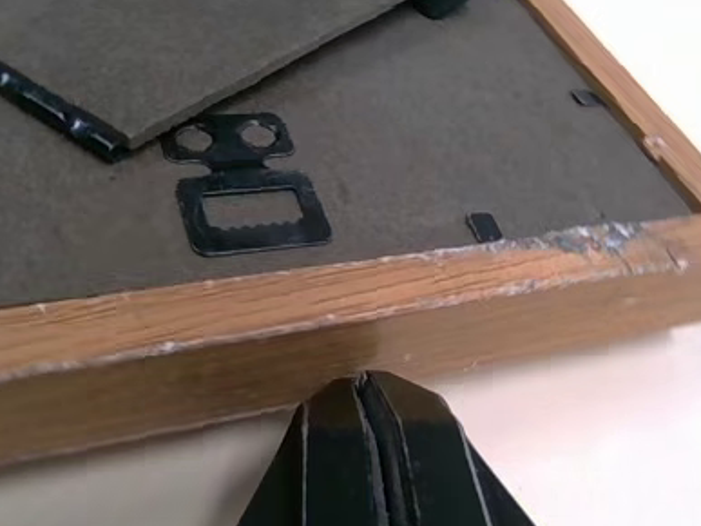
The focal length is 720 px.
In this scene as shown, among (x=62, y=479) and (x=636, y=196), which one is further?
(x=636, y=196)

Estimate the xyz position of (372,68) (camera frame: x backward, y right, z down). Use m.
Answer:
(-0.143, 0.004, -0.038)

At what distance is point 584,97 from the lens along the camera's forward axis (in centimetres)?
15.3

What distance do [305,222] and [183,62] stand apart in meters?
0.036

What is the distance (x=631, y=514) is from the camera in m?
0.112

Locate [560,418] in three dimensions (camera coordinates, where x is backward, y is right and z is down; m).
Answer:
(-0.123, 0.036, 0.027)

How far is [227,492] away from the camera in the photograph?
0.305 ft

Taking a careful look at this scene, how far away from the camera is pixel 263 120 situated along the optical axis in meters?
0.124

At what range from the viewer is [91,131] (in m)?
0.108

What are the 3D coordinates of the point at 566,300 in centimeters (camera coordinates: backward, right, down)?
(-10.9, 3.2, 0.6)

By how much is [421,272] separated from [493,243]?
15 mm

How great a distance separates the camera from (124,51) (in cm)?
12.0

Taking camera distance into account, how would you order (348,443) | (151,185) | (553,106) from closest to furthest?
1. (348,443)
2. (151,185)
3. (553,106)

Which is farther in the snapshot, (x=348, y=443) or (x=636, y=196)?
(x=636, y=196)

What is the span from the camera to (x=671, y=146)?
5.68 inches

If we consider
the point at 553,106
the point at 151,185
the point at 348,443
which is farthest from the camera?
the point at 553,106

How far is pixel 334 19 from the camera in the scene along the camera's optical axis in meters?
0.139

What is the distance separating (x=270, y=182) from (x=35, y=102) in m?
0.038

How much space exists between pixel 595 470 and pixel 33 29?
12.0 cm

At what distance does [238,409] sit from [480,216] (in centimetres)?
5.2

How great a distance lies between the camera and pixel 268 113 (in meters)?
0.126

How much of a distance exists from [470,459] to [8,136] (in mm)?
82
